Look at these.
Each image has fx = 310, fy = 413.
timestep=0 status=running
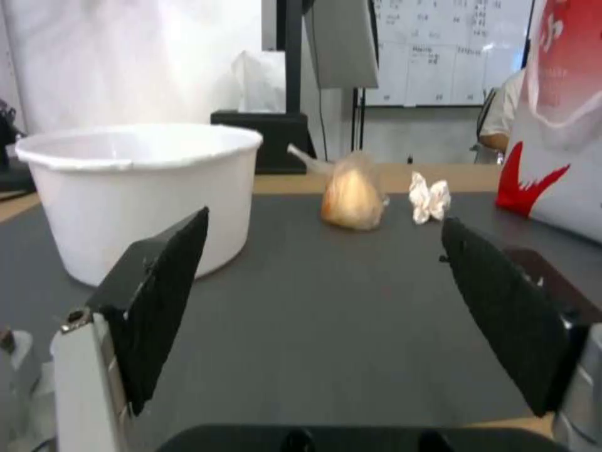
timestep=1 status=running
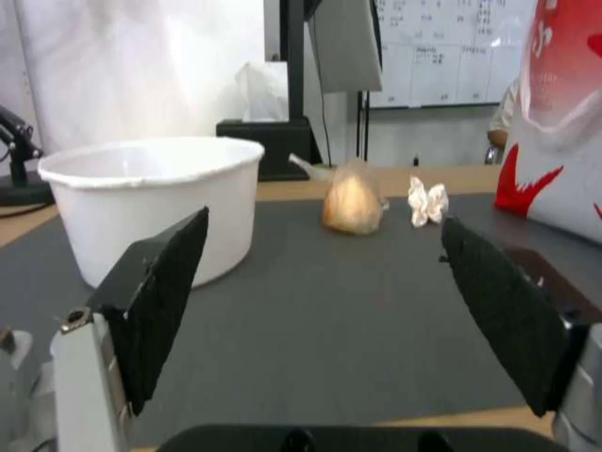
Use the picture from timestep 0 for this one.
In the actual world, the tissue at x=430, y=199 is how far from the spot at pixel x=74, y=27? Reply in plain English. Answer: About 76 cm apart.
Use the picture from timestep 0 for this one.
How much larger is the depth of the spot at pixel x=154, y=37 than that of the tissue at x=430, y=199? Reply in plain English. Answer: Estimated 24 cm.
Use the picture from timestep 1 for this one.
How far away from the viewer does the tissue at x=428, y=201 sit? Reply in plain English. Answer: It's 44 cm away.
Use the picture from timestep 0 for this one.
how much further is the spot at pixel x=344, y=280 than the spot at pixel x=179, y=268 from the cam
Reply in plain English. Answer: Estimated 19 cm.
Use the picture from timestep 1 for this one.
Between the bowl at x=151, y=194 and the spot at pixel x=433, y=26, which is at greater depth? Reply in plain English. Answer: I'd go with the spot at pixel x=433, y=26.
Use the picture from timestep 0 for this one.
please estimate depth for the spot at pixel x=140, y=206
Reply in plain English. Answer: Somewhere near 23 cm.
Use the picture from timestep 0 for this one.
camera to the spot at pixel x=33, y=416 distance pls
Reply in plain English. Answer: Close to 7 cm.
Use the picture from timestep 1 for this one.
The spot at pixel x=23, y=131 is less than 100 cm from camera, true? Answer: Yes
